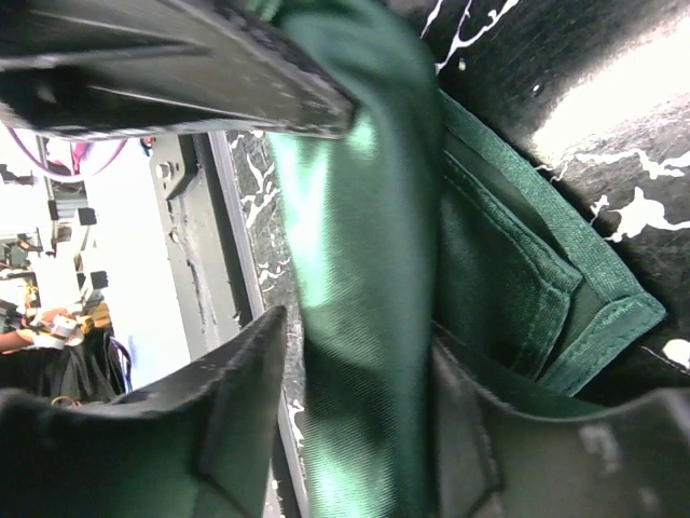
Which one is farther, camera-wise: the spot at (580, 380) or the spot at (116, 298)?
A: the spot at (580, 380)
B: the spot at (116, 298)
B: the spot at (116, 298)
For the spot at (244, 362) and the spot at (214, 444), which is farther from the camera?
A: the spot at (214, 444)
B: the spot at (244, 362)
B: the spot at (244, 362)
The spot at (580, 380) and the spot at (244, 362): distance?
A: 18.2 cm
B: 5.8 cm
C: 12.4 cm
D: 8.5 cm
D: 8.5 cm
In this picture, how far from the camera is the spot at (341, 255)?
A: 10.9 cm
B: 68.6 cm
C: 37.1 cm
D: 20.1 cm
A: 10.9 cm
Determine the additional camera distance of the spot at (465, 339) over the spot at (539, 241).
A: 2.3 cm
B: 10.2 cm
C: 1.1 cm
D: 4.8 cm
A: 2.3 cm
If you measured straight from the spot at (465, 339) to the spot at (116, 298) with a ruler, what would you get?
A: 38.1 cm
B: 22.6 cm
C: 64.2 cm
C: 64.2 cm
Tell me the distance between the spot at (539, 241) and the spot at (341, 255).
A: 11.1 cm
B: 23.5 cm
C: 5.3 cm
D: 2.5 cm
C: 5.3 cm
